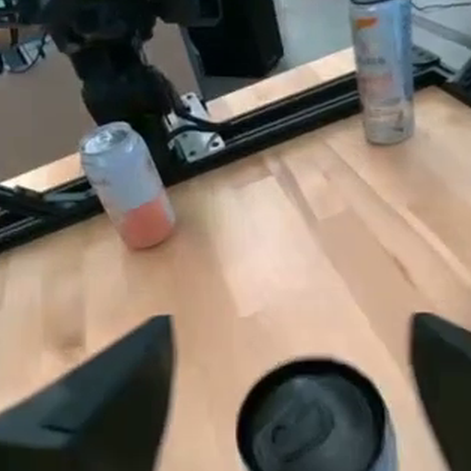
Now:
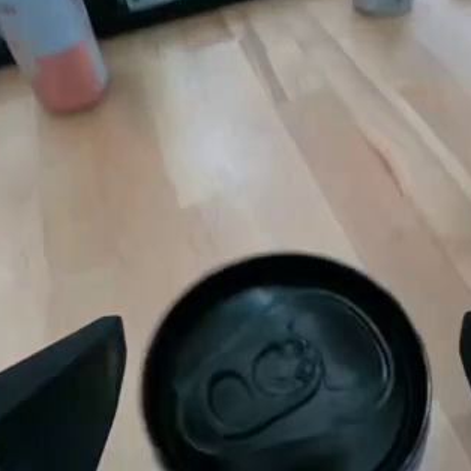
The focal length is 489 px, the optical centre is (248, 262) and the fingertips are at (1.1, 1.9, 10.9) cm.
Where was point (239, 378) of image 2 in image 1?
[288, 429]
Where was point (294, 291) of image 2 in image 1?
[318, 381]
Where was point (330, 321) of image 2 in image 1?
[338, 396]
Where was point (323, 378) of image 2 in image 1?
[334, 425]
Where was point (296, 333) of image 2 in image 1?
[318, 403]
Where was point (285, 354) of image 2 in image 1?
[313, 414]
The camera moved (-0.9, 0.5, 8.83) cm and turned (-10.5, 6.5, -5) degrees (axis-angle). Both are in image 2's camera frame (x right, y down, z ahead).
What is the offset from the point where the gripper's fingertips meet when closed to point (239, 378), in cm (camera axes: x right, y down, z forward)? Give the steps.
Match in image 1: (288, 429)
Lens distortion: small
Corrected for the turn = (288, 429) rotated by (10.5, -6.5, 5) degrees = (222, 334)
Disparity in y = 334 − 378 = -44 px
Pixels from centre = 334 − 262 = 72 px
Depth = (focal length × move down − pixels from centre × move ahead) / disparity = (489 × 0.5 − 72 × 8.83) / (-44) = (244.5 − 635.76) / (-44) = -391.26 / (-44) = 8.9 cm
Right of the camera = (x − centre x) × depth / focal length = (239 − 248) × 8.9 / 489 = -0.2 cm
Down from the camera = (y − centre y) × depth / focal length = (378 − 262) × 8.9 / 489 = 2.1 cm
From the fingertips = (right, down, depth) − fingertips = (-0.2, 2.1, 8.9) − (1.1, 1.9, 10.9) = (-1.3, 0.2, -2.0) cm
If I closed now, would that point be between the fingertips? yes
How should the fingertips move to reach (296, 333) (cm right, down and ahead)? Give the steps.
Match in image 1: (318, 403)
Lens distortion: small
Corrected for the turn = (318, 403) rotated by (10.5, -6.5, 5) degrees = (252, 312)
Disparity in x = 252 − 296 = -44 px
Pixels from centre = 252 − 248 = 4 px
Depth = (focal length × move right − pixels from centre × move ahead) / disparity = (489 × (-0.9) − 4 × 8.83) / (-44) = (-440.1 − 35.32) / (-44) = -475.42 / (-44) = 10.8 cm
Right of the camera = (x − centre x) × depth / focal length = (296 − 248) × 10.8 / 489 = 1.1 cm
Down from the camera = (y − centre y) × depth / focal length = (333 − 262) × 10.8 / 489 = 1.6 cm
From the fingertips = (right, down, depth) − fingertips = (1.1, 1.6, 10.8) − (1.1, 1.9, 10.9) = (0.0, -0.3, -0.1) cm
If I closed now, would that point be between the fingertips? yes
